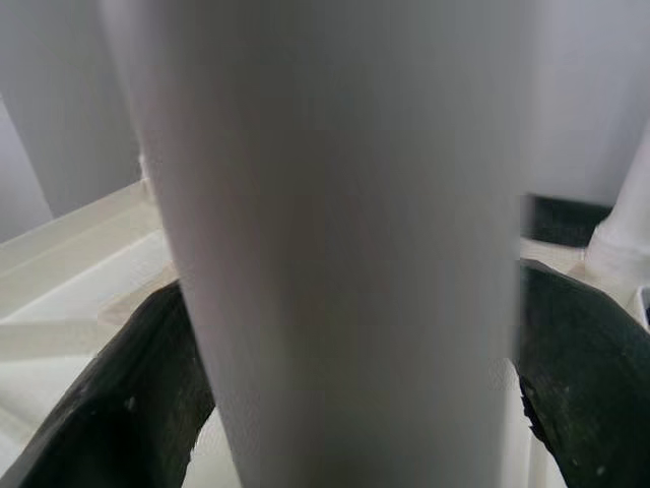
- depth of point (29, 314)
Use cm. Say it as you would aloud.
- thirty-one centimetres
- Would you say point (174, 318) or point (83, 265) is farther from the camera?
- point (83, 265)
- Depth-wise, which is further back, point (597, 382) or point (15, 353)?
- point (15, 353)
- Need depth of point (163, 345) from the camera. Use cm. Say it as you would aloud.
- seven centimetres
